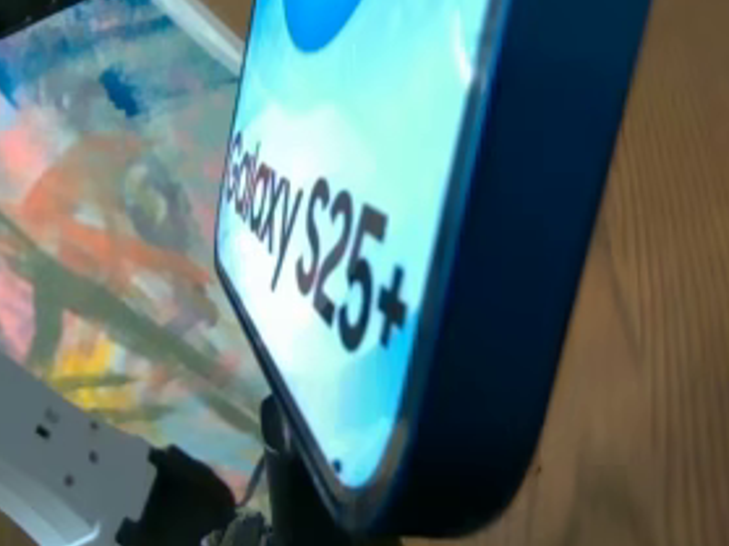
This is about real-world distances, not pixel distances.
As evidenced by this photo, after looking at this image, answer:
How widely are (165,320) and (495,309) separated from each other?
47.54 inches

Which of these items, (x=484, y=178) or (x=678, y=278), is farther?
(x=678, y=278)

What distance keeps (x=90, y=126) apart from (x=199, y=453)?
2.026 feet

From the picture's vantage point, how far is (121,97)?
0.979 metres

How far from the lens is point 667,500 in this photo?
424 millimetres

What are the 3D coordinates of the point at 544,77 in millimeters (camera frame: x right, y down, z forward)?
(9, -10, 43)

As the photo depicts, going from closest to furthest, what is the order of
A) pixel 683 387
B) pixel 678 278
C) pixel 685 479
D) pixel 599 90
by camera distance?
pixel 599 90 → pixel 685 479 → pixel 683 387 → pixel 678 278

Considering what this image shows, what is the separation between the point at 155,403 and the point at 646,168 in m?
0.944

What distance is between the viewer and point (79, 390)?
1354mm

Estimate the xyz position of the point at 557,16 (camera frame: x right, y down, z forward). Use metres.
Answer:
(0.009, -0.013, 0.043)

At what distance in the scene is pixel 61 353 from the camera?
1302 millimetres

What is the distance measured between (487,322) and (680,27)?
73.2 cm

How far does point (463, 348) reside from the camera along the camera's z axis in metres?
0.044

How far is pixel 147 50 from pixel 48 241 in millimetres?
358

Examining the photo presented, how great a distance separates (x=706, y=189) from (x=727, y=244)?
0.059 metres

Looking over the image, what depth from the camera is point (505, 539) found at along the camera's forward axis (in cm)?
48.2

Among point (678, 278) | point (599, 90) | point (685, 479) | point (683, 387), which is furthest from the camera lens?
point (678, 278)

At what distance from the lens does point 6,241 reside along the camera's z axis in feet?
3.822

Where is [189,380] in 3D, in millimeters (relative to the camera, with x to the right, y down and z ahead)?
(-270, 164, 1285)

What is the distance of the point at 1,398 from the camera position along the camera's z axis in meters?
0.394

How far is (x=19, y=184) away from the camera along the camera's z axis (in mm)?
1093

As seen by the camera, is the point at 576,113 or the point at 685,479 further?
the point at 685,479
